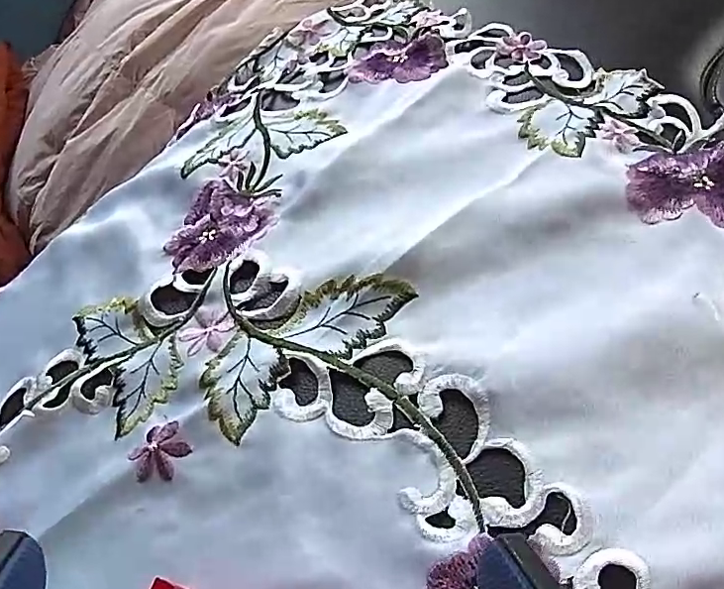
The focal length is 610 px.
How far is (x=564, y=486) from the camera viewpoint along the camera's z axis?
0.173 meters

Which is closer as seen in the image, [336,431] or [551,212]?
[336,431]

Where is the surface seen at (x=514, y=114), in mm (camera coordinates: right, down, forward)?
(76, -88, 282)

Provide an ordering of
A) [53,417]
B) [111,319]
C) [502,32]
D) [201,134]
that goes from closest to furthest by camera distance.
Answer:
[53,417] < [111,319] < [502,32] < [201,134]

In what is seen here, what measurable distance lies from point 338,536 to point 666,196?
0.182 m

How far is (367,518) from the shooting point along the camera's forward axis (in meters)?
0.188

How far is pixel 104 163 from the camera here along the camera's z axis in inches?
17.30

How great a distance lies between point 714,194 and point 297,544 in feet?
0.689

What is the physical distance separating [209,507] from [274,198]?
15.6 centimetres

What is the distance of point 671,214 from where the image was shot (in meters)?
0.219

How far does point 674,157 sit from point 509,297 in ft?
0.342

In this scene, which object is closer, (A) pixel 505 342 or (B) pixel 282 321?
(A) pixel 505 342

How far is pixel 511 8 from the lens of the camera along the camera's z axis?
34.2cm

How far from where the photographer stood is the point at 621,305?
0.204 meters

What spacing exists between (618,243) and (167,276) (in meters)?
0.208

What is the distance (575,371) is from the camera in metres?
0.195

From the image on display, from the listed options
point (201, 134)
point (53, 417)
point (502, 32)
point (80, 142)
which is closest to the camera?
point (53, 417)

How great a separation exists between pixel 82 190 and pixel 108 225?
13.9 centimetres

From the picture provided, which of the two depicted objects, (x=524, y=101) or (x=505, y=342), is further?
(x=524, y=101)

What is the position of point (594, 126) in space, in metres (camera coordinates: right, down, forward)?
(0.108, -0.078, 0.259)

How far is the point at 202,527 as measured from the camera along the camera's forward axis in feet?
0.670

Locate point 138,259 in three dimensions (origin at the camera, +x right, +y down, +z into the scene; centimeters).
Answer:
(-11.8, -2.0, 30.9)

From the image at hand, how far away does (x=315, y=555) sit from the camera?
18.5 centimetres
